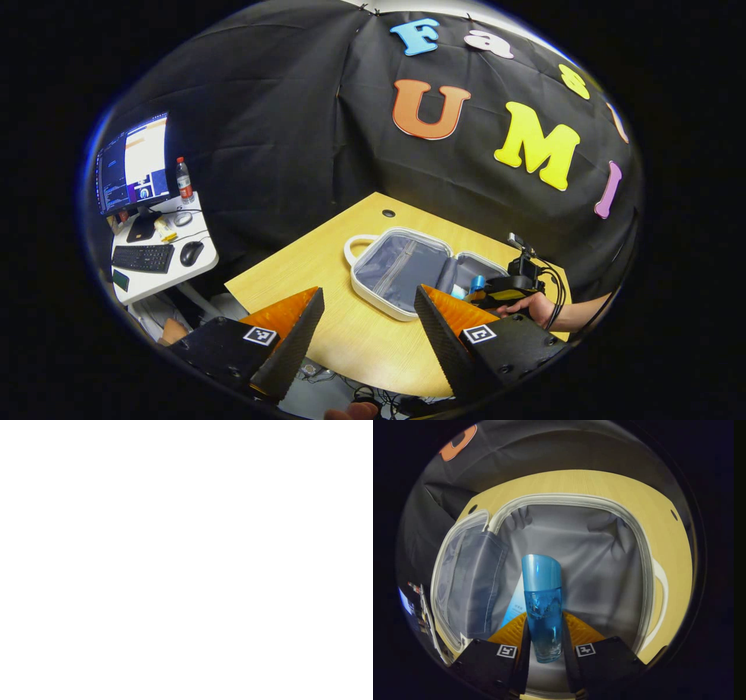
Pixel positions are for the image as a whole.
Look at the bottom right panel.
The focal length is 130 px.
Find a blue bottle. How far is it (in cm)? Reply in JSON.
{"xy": [542, 601], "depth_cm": 11.4}
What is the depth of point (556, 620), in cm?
11.6
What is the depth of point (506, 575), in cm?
21.9
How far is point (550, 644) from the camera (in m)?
0.115
